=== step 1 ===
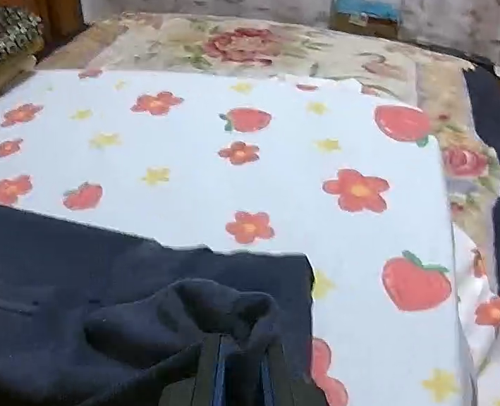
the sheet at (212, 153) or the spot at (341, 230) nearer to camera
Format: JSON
{"answer": "spot at (341, 230)"}
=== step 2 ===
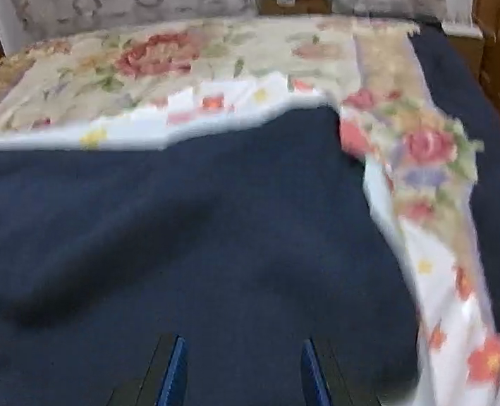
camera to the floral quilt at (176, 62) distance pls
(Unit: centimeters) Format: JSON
{"answer_cm": 114.4}
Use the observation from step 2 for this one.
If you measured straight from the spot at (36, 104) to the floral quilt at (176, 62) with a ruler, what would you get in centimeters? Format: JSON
{"answer_cm": 39.1}
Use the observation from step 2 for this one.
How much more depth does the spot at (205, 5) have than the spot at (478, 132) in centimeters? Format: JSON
{"answer_cm": 117.5}
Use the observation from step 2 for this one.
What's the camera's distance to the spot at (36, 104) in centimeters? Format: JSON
{"answer_cm": 107.0}
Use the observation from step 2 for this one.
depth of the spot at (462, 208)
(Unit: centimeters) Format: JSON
{"answer_cm": 60.2}
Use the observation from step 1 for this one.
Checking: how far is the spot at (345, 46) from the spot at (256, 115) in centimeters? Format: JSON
{"answer_cm": 107.1}
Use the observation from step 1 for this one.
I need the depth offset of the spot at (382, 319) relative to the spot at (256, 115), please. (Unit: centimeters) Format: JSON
{"answer_cm": -18.2}
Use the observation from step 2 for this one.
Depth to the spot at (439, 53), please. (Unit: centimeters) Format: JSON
{"answer_cm": 108.6}
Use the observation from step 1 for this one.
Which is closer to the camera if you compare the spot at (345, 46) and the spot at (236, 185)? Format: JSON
{"answer": "spot at (236, 185)"}
